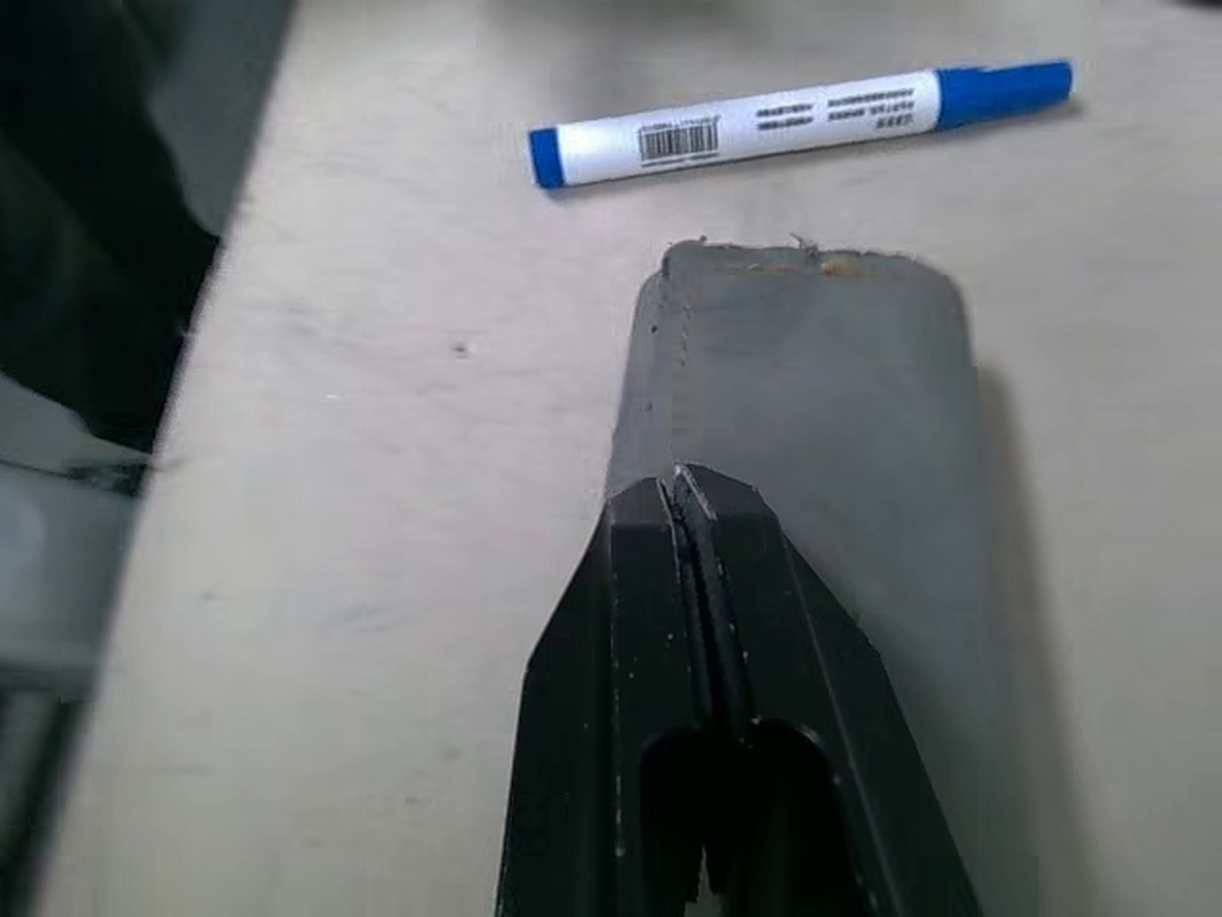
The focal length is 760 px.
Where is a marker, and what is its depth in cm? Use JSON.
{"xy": [927, 100], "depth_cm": 16.7}
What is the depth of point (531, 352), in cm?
15.5
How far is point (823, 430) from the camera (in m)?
0.106
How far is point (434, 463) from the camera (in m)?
0.144
